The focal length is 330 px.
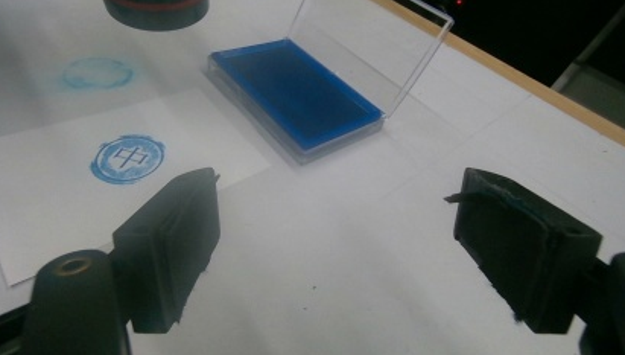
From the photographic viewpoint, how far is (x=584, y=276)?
6.6cm

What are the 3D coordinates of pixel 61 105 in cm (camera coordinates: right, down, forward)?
(-17.6, -5.0, 22.9)

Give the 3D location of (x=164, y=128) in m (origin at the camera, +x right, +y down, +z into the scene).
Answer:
(-0.104, -0.035, 0.233)

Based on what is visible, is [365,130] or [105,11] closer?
[365,130]

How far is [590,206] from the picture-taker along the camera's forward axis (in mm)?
266

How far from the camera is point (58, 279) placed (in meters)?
0.057

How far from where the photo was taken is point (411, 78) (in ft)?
0.834

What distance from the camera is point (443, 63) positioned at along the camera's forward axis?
0.395m

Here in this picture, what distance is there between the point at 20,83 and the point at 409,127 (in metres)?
0.303

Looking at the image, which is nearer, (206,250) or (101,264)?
(101,264)

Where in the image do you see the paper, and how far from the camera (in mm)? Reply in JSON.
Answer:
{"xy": [81, 201], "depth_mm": 183}

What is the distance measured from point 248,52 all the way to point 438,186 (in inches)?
7.81

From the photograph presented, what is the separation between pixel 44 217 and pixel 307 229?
0.142m

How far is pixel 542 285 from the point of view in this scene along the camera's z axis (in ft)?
0.227

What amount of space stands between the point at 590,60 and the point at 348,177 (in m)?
1.636

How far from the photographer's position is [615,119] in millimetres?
1381

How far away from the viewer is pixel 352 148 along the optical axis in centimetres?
25.7

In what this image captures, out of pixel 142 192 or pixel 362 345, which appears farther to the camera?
pixel 142 192
